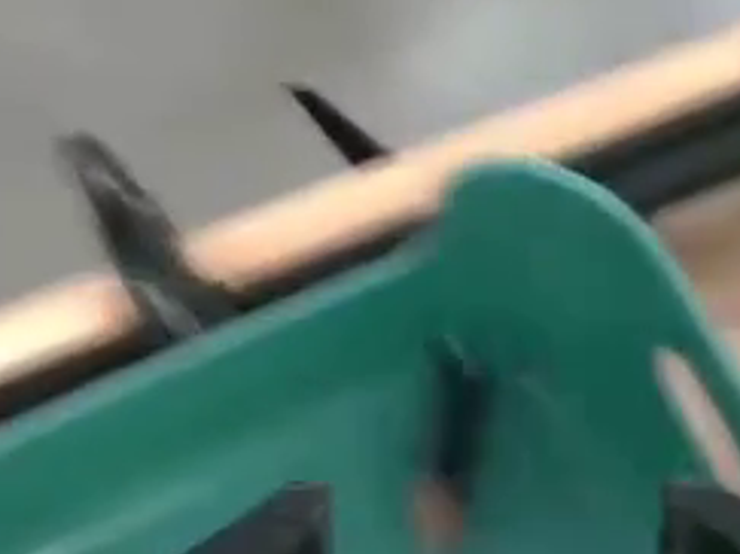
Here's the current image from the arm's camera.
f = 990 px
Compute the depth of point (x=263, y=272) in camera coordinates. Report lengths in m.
I'd estimate 0.269 m.
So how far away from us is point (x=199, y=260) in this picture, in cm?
Somewhere near 27.2 cm.
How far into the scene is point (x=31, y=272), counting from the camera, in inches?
It's about 49.2 in away.
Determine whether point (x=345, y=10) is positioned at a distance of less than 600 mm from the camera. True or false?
False
